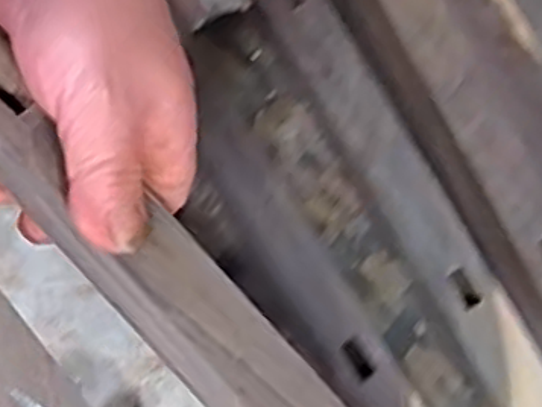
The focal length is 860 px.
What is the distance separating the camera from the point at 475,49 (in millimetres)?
440

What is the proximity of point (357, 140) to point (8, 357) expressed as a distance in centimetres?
21.4

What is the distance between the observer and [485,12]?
439mm

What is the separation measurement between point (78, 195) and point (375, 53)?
0.716ft

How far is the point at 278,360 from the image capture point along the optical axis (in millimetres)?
325

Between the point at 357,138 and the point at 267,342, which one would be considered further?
the point at 357,138

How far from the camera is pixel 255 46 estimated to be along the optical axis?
19.13 inches

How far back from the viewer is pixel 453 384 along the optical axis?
462mm

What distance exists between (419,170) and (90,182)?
0.213 m

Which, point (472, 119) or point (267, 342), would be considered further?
point (472, 119)

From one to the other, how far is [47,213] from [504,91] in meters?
0.238

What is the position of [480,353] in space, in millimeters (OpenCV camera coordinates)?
(103, 74, 438)

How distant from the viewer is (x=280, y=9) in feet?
1.513

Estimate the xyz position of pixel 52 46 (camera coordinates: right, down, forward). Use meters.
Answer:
(-0.070, -0.050, 0.272)

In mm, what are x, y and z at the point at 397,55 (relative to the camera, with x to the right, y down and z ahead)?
(64, -75, 442)

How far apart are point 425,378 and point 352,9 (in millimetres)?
199

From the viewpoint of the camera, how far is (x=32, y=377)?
1.009 feet

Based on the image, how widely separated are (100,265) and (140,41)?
0.084m

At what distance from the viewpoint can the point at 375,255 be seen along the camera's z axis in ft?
1.547

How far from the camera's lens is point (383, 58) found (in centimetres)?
45.5
